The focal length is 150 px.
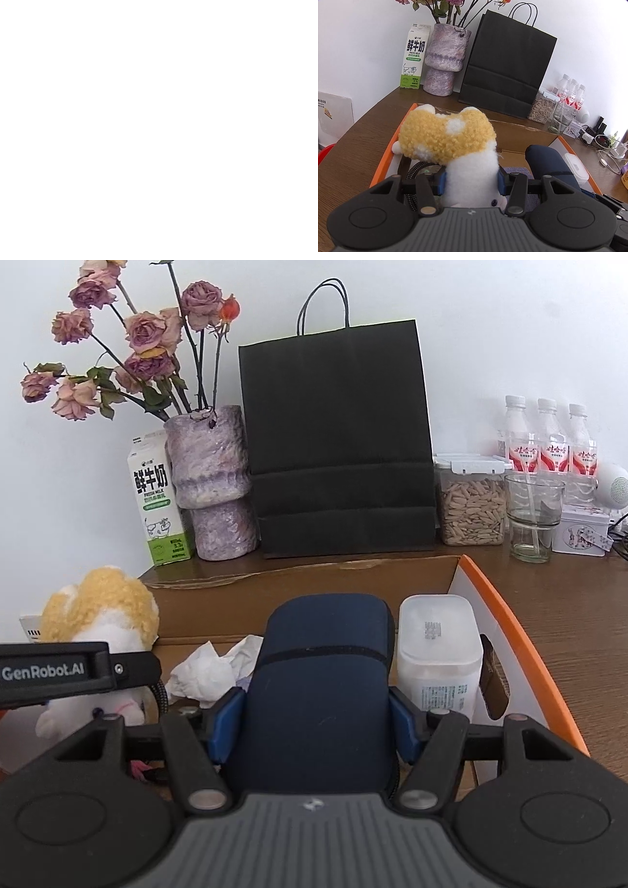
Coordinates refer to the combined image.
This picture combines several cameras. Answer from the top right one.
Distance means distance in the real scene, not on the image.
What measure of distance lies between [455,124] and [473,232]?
9.8 cm

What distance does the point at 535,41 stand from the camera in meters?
0.39

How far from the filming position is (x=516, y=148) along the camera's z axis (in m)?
0.32

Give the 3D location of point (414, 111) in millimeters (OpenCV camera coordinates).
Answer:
(-57, -14, 139)

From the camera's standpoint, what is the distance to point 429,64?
42.6 centimetres

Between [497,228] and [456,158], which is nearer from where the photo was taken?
[497,228]

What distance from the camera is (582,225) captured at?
0.124ft

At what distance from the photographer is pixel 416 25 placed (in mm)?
392

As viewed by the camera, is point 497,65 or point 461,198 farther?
point 497,65

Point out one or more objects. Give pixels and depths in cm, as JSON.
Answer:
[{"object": "plush toy", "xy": [447, 136], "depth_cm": 12.7}]

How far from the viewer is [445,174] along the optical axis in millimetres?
116

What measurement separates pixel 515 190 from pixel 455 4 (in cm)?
43.0

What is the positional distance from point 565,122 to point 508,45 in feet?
1.18

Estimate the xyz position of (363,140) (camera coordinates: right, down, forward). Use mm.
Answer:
(-208, 26, 224)

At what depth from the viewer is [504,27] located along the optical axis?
1.262 ft

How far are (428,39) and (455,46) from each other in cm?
11.1

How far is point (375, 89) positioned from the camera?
0.57 metres

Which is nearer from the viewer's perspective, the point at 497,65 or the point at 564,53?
the point at 497,65
